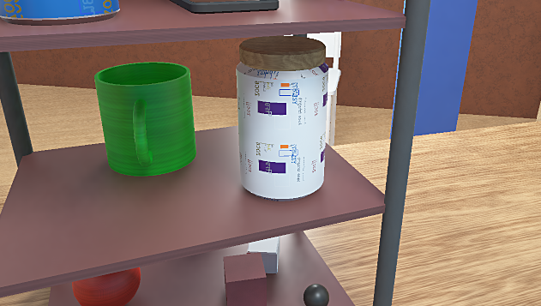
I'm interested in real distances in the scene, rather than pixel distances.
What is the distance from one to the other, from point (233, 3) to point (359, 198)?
197 mm

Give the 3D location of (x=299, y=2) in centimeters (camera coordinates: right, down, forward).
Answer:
(2.7, -13.7, 39.6)

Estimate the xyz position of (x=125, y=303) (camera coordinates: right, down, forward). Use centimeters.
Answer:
(-15.3, 15.9, 48.5)

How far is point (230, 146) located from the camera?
0.497 meters

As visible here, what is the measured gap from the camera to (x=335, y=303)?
0.499 m

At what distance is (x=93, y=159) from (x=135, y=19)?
21.6 centimetres

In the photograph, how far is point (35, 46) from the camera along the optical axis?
0.813 feet

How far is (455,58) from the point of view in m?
1.626

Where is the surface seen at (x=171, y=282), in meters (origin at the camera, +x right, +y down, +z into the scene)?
(-0.116, 0.152, 0.534)

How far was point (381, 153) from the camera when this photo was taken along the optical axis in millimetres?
864

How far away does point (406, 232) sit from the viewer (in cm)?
62.9

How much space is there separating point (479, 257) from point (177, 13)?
48.9 cm

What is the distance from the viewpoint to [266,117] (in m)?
0.353

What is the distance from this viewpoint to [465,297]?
1.682 feet

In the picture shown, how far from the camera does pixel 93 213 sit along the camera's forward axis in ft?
1.238
